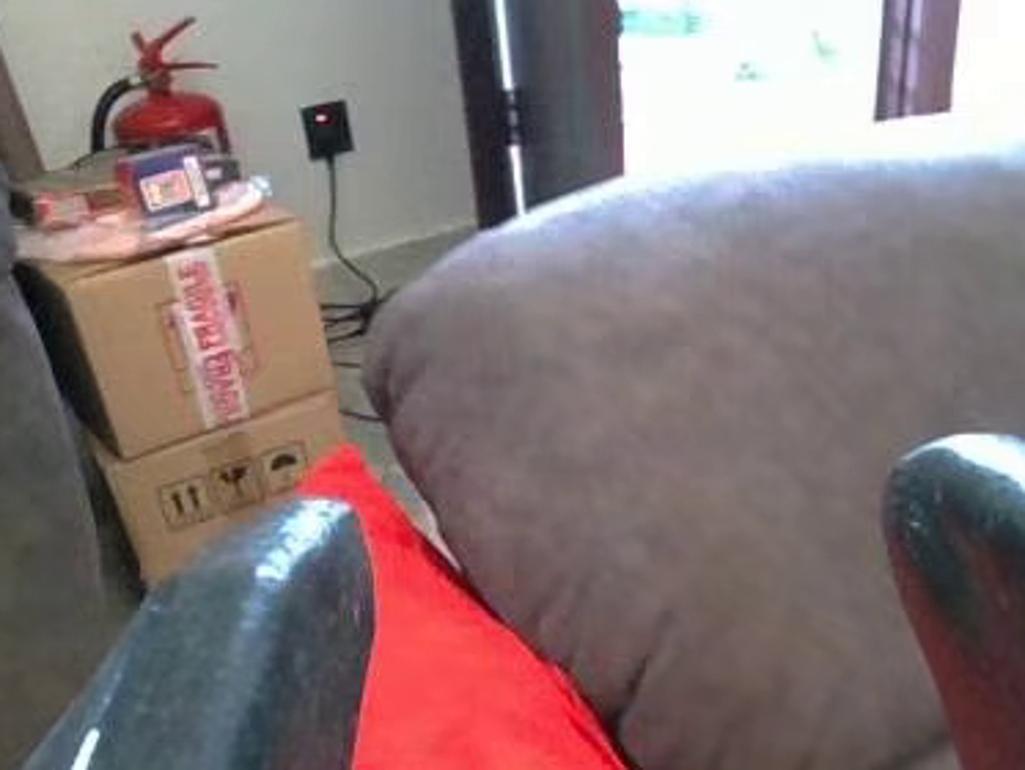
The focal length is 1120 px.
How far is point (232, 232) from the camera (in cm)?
101.3
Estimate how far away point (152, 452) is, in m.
1.05
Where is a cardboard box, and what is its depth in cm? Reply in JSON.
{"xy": [179, 345], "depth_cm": 102.2}
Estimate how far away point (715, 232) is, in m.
0.41
